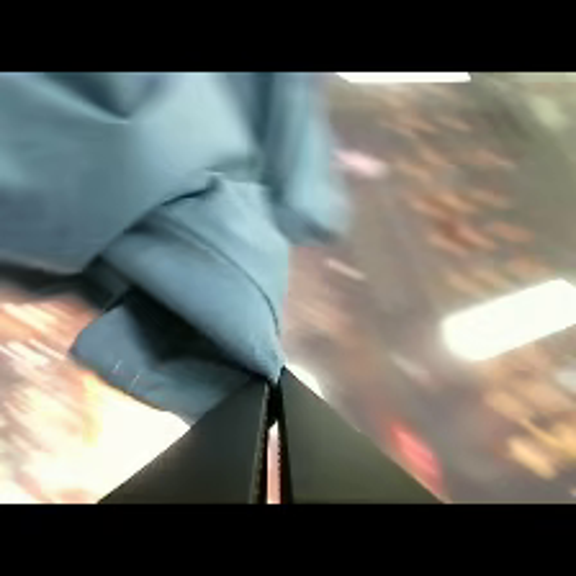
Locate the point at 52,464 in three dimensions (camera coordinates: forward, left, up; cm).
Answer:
(25.1, 8.8, -6.8)

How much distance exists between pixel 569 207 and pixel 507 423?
8.59 inches

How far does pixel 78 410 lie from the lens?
0.861 ft

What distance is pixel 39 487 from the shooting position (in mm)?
244

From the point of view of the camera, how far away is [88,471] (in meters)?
0.253

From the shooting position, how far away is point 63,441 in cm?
25.5

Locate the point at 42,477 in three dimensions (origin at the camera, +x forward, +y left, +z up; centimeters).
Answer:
(24.8, 9.1, -7.2)

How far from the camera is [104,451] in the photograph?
258 millimetres

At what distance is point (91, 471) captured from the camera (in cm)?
25.3

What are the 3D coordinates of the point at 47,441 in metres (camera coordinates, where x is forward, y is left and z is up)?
(0.252, 0.090, -0.058)

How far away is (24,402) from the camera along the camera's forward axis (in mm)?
253

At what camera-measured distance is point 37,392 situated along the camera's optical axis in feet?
0.843

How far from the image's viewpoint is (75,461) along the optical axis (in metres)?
0.253
